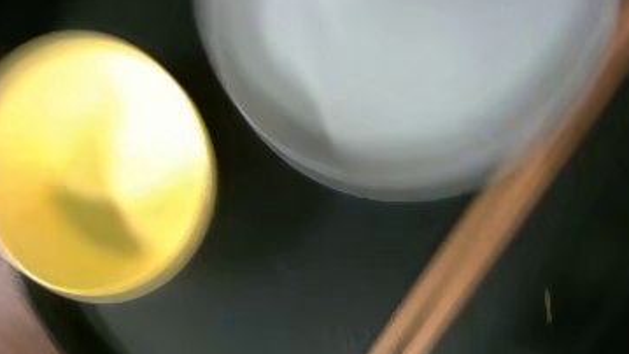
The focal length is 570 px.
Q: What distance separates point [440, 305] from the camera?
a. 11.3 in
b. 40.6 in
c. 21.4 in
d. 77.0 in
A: a
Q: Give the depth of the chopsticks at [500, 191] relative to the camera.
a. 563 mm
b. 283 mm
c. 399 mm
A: b
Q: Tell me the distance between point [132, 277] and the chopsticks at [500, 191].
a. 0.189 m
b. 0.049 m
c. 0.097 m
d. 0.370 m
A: a
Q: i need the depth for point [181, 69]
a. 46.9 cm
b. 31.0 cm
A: b
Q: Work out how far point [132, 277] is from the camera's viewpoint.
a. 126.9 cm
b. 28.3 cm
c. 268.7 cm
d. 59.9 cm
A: b
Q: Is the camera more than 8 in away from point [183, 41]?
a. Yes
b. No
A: a
